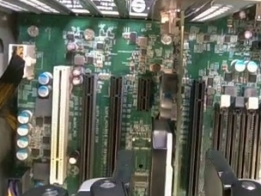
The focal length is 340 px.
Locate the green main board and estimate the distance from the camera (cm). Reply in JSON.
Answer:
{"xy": [257, 78], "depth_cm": 25.6}

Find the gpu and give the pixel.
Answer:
[162,193]

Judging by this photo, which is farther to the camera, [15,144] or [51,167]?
[15,144]

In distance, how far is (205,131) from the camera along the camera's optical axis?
26.2 centimetres

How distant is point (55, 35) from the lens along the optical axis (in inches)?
10.03

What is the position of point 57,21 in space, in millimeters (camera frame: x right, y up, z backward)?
(-55, 58, -254)

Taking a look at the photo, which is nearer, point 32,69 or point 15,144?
point 32,69

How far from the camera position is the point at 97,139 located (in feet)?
0.86

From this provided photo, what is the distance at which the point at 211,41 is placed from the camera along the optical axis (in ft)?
0.83

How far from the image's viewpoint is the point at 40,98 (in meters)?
0.26

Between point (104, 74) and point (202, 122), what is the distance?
0.268 feet

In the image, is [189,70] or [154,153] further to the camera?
[189,70]

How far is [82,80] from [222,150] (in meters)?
0.12

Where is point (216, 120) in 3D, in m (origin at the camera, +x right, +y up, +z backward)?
(0.066, -0.017, -0.256)

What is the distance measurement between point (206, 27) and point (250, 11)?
34 mm

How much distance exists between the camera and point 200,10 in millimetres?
180

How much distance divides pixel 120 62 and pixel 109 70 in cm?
1.0

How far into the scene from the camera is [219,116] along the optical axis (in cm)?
25.6

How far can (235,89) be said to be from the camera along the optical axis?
254 millimetres
